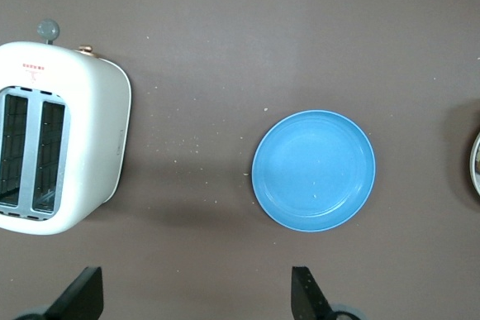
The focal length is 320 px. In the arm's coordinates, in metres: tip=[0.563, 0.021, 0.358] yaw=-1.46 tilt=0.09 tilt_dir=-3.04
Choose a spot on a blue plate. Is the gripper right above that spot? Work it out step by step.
Blue plate: at (313, 164)
Spot straight below the gripper: (212, 151)
Error right in the picture: about 0.166 m
Error up in the picture: about -0.026 m
Picture right, in the arm's axes = (cos(yaw), sin(yaw)) = (cos(-1.46), sin(-1.46)) = (0.111, -0.994)
Picture up, in the arm's axes = (-sin(yaw), cos(yaw)) = (0.994, 0.111)
Move = error right * picture right + error up * picture up = 0.166 * (0.111, -0.994) + (-0.026) * (0.994, 0.111) = (-0.007, -0.168) m
Goal = tip + move = (0.563, 0.021) + (-0.007, -0.168) = (0.556, -0.147) m
Distance to move = sqrt((-0.007)^2 + (-0.168)^2) = 0.168 m
Lined up (within 0.02 m)? 0.168 >= 0.02, so no
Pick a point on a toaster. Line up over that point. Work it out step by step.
Toaster: at (49, 128)
Spot straight below the gripper: (212, 151)
Error right in the picture: about -0.190 m
Error up in the picture: about 0.056 m
Picture right, in the arm's axes = (cos(yaw), sin(yaw)) = (cos(-1.46), sin(-1.46)) = (0.111, -0.994)
Picture up, in the arm's axes = (-sin(yaw), cos(yaw)) = (0.994, 0.111)
Move = error right * picture right + error up * picture up = -0.190 * (0.111, -0.994) + 0.056 * (0.994, 0.111) = (0.035, 0.195) m
Goal = tip + move = (0.563, 0.021) + (0.035, 0.195) = (0.598, 0.216) m
Distance to move = sqrt(0.035^2 + 0.195^2) = 0.198 m
Lined up already (within 0.02 m)? 0.198 >= 0.02, so no
